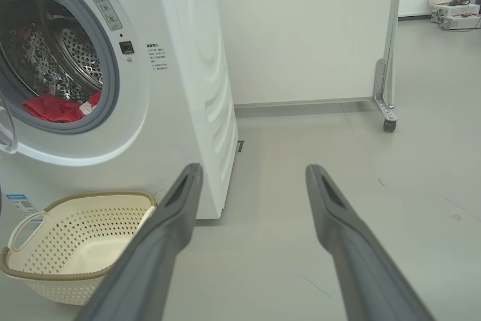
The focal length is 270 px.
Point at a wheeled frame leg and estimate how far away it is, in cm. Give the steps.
Position in the image: (379, 80)
Opposite edges: (376, 66), (389, 132)
Size in the image = √((389 - 376)² + (132 - 66)²) = 67 px
True size ≈ 25.6 cm
Distance from the camera = focal length · true size / size in the image = 270 · 25.6 / 67 = 103.2 cm
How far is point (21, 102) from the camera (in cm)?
57.0
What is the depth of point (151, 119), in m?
0.527
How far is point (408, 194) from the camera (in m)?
0.726
